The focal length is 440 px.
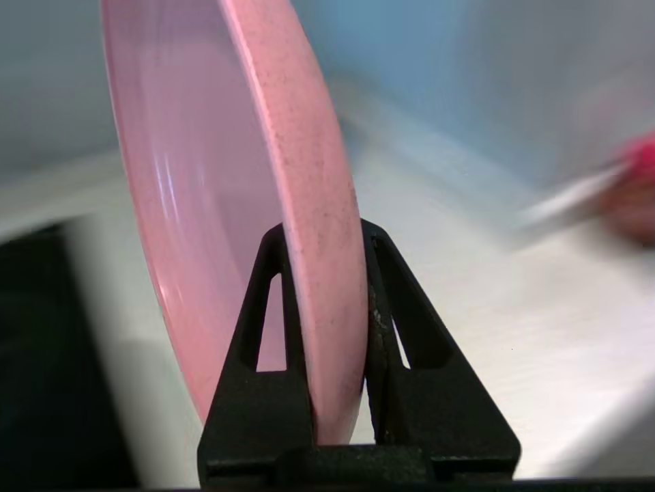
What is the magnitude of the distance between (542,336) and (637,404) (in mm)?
84

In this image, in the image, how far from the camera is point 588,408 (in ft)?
1.221

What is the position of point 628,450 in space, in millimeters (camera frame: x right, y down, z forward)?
(228, 156, 351)

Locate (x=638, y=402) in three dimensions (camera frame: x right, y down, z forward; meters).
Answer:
(0.251, 0.127, 0.374)

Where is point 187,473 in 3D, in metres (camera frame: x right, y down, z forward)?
(-0.110, 0.178, 0.334)

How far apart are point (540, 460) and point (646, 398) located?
0.109m

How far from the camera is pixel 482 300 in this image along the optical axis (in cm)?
44.9

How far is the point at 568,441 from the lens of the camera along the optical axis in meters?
0.355

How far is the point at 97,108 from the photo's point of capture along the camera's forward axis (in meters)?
0.616

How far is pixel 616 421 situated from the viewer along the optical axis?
36.5 cm

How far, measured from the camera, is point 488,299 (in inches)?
17.72

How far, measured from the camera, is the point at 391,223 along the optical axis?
0.526 metres

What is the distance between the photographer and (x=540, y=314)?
435mm

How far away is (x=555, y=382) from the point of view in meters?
0.388
